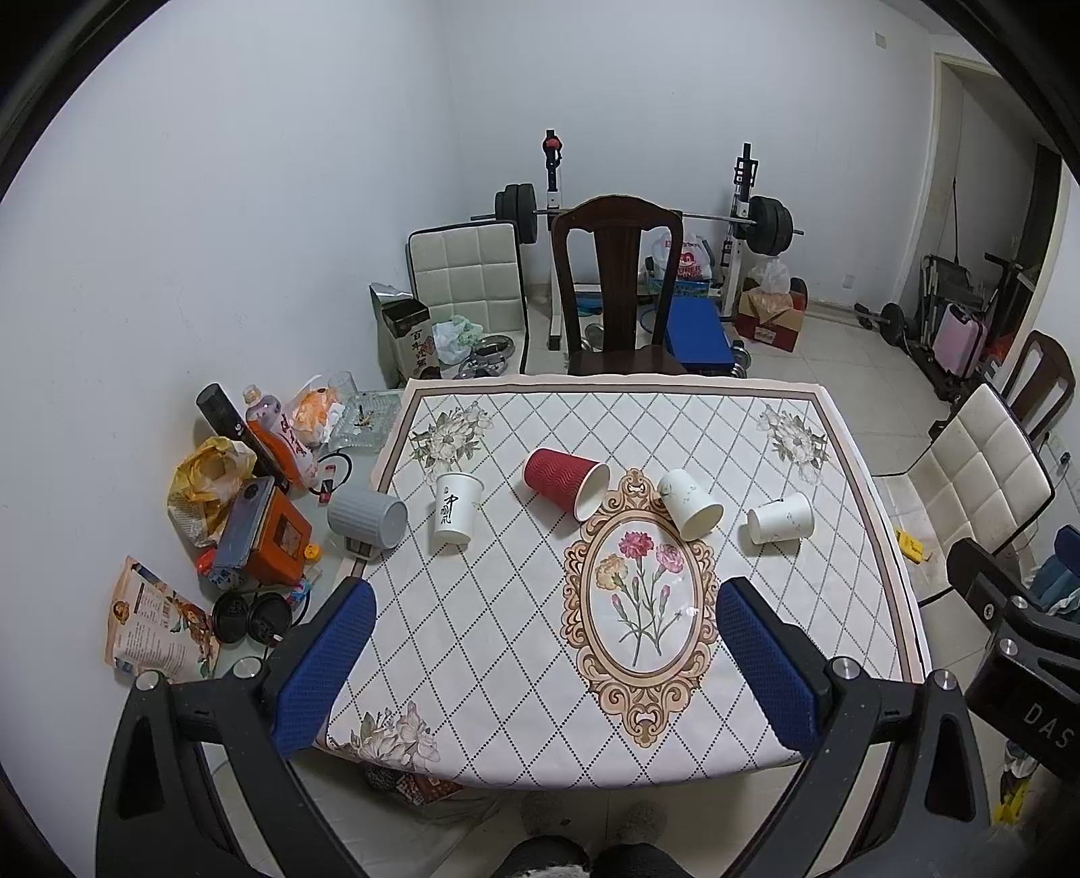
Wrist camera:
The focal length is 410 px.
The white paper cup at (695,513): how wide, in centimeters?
Around 6.2 centimeters.

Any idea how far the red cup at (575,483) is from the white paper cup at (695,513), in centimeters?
Around 17.2 centimeters.

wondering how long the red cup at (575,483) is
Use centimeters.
Around 13.2 centimeters.

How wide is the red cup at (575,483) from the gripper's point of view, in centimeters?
Around 7.4 centimeters.

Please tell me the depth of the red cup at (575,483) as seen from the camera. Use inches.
Around 22.4 inches.

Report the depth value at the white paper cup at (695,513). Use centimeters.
Around 53.4 centimeters.

